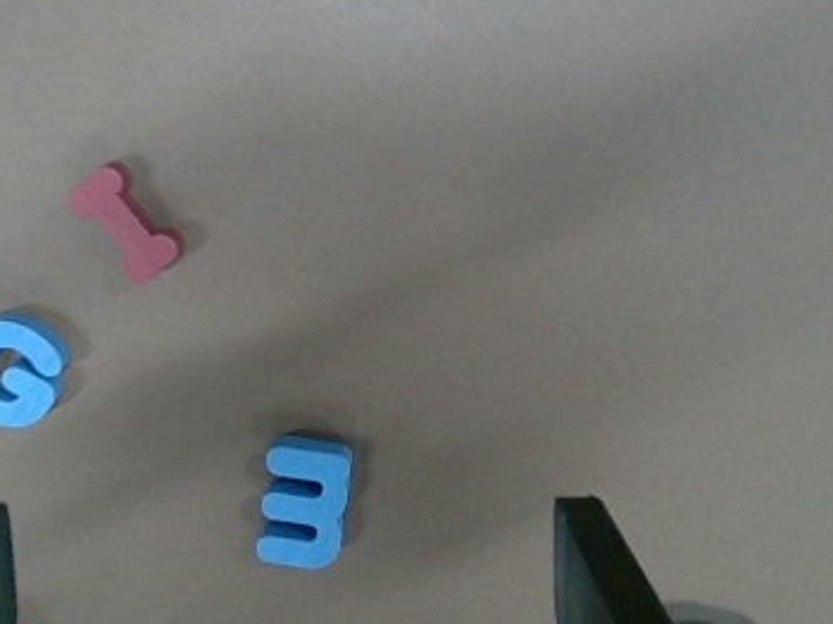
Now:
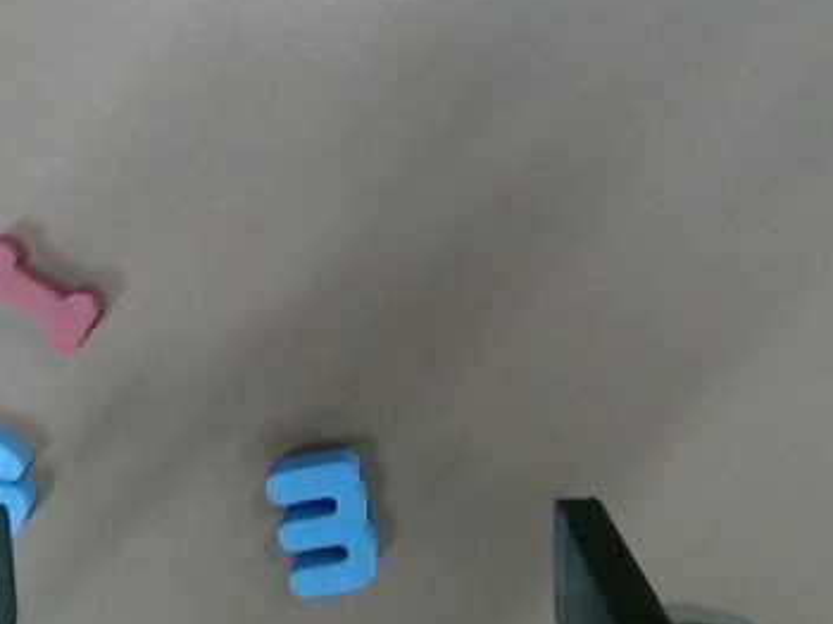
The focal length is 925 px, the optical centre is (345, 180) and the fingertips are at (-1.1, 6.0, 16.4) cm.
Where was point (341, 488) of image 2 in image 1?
[330, 477]
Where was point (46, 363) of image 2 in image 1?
[113, 284]
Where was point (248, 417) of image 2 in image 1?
[267, 394]
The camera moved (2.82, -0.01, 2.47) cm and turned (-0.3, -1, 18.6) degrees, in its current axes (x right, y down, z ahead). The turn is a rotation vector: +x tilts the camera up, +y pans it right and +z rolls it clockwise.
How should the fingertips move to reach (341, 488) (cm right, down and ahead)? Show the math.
Match in image 1: (330, 477)
Lens distortion: small
Corrected for the turn = (330, 477) rotated by (0.3, 1, -18.6) degrees = (441, 459)
Parallax in x = 441 − 341 = 100 px
Pixels from centre = 441 − 345 = 96 px
Depth = (focal length × move right − pixels from centre × move ahead) / parallax = (925 × 2.82 − 96 × 2.47) / 100 = (2608.5 − 237.12) / 100 = 2371.38 / 100 = 23.7 cm
Right of the camera = (x − centre x) × depth / focal length = (341 − 345) × 23.7 / 925 = -0.1 cm
Down from the camera = (y − centre y) × depth / focal length = (488 − 180) × 23.7 / 925 = 7.9 cm
Offset = (right, down, depth) − fingertips = (-0.1, 7.9, 23.7) − (-1.1, 6.0, 16.4) = (1.0, 1.9, 7.3) cm
Is that point where the fingertips would close? no
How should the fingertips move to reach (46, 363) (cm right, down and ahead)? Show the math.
Match in image 1: (113, 284)
Lens distortion: small
Corrected for the turn = (113, 284) rotated by (0.3, 1, -18.6) degrees = (174, 344)
Parallax in x = 174 − 46 = 128 px
Pixels from centre = 174 − 345 = -171 px
Depth = (focal length × move right − pixels from centre × move ahead) / parallax = (925 × 2.82 − (-171) × 2.47) / 128 = (2608.5 − (-422.37)) / 128 = 3030.87 / 128 = 23.7 cm
Right of the camera = (x − centre x) × depth / focal length = (46 − 345) × 23.7 / 925 = -7.7 cm
Down from the camera = (y − centre y) × depth / focal length = (363 − 180) × 23.7 / 925 = 4.7 cm
Offset = (right, down, depth) − fingertips = (-7.7, 4.7, 23.7) − (-1.1, 6.0, 16.4) = (-6.6, -1.3, 7.3) cm
Is that point where the fingertips would close? no
